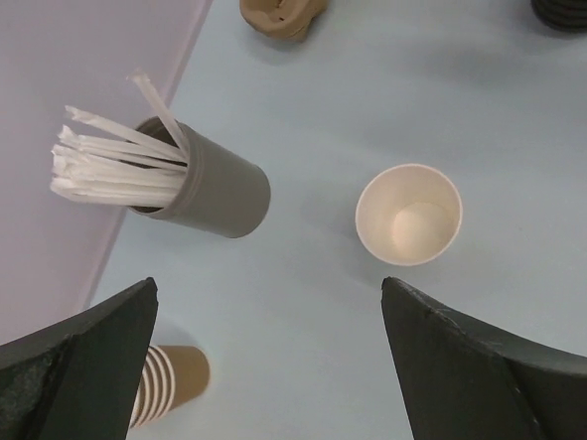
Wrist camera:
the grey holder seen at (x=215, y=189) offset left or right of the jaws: Left 58 mm
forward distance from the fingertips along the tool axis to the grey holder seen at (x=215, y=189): 221 mm
